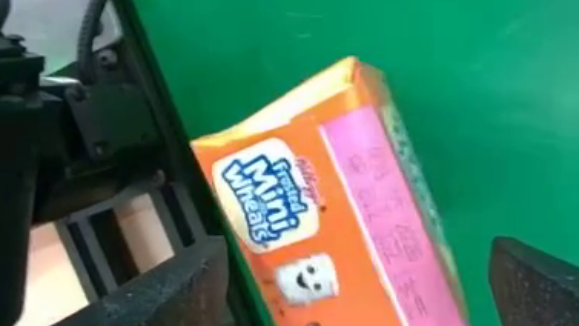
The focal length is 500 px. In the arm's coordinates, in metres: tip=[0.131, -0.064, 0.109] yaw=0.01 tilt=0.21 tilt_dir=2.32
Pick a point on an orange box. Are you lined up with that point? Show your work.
Orange box: at (312, 168)
Going straight down, the gripper lands at: (360, 257)
Gap right in the image ≈ -0.009 m
Gap up in the image ≈ 0.022 m
Image right, in the arm's axes = (cos(yaw), sin(yaw)) = (cos(0.01), sin(0.01)) = (1.000, 0.010)
Image up, in the arm's axes = (-sin(yaw), cos(yaw)) = (-0.010, 1.000)
Move = gap right × image right + gap up × image up = -0.009 × (1.000, 0.010) + 0.022 × (-0.010, 1.000) = (-0.009, 0.022) m
New position = tip + move = (0.131, -0.064) + (-0.009, 0.022) = (0.122, -0.042) m
Length of the move = √((-0.009)² + 0.022²) = 0.024 m
Lined up (within 0.02 m)? 0.024 ≥ 0.02, so no
